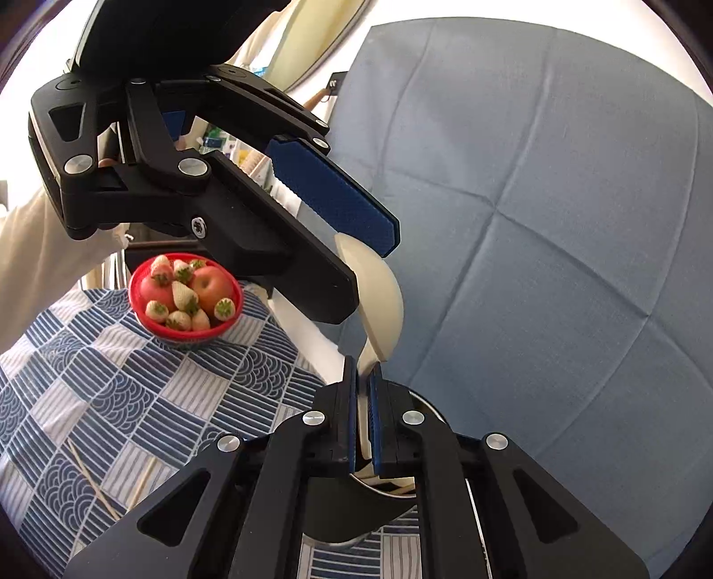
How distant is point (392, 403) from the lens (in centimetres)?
9.1

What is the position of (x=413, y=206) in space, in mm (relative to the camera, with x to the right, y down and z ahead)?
(76, -118, 341)

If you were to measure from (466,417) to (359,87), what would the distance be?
0.56 meters

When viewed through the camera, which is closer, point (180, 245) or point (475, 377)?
point (475, 377)

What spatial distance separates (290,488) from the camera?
0.05m

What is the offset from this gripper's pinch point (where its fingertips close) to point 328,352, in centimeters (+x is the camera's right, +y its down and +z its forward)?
(-4.8, 6.0, 33.3)

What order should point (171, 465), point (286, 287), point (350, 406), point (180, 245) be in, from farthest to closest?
point (180, 245), point (171, 465), point (350, 406), point (286, 287)

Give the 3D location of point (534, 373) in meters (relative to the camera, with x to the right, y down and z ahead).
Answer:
(0.190, 0.082, 0.238)

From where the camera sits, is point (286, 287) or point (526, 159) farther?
point (526, 159)

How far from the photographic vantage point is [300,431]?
0.07 meters

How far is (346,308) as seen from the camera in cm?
6.0

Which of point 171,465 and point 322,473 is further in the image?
point 171,465

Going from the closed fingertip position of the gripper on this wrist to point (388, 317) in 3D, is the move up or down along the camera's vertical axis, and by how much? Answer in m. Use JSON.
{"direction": "up", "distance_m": 0.029}

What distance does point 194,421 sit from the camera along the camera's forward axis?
0.26 meters

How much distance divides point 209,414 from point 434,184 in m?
0.40

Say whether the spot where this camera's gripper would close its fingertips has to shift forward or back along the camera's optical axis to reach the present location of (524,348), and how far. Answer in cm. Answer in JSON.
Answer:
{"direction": "forward", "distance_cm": 11.8}

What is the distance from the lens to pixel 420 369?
35.0cm

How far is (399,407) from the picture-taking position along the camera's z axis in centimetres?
8.9

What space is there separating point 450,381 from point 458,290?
11.3 cm

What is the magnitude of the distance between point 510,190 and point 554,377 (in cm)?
20.4

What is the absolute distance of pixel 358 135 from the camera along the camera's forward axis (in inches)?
15.90

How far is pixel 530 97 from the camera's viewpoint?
204mm

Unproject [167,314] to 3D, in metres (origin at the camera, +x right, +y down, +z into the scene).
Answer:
(-0.240, 0.023, 0.291)

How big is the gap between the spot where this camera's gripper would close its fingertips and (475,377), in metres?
0.22

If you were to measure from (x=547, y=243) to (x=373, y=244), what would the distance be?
0.23 m

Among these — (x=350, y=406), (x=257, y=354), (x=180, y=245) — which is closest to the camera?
(x=350, y=406)
